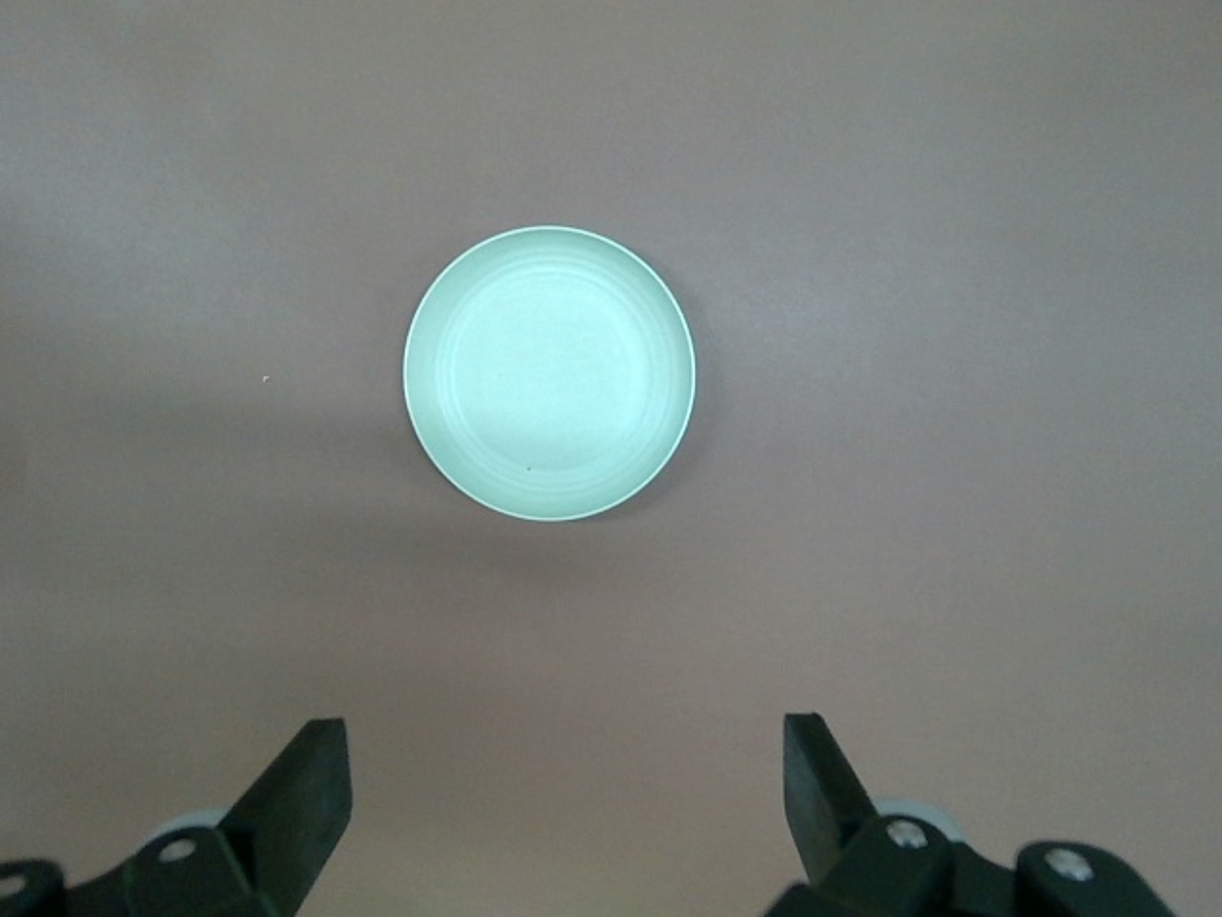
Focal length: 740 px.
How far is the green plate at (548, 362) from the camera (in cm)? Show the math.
Actual size ≈ 22.5 cm
Opposite edges: (549, 228), (549, 520)
Size in the image = 520 - 228 = 292 px
Distance = focal length * actual size / size in the image = 740 * 22.5 / 292 = 57.0 cm
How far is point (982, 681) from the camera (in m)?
0.61
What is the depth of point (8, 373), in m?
0.60
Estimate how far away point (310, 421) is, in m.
0.60
